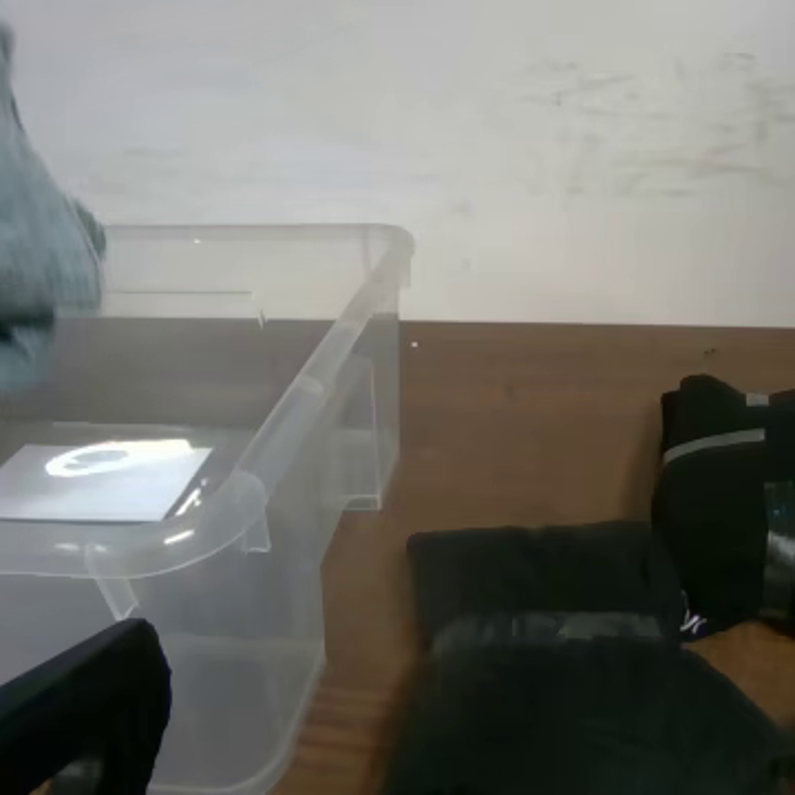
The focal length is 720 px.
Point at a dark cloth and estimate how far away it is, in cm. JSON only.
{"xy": [597, 566], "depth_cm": 31.0}
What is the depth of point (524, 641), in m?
0.271
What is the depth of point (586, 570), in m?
0.307
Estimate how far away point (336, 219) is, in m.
0.598
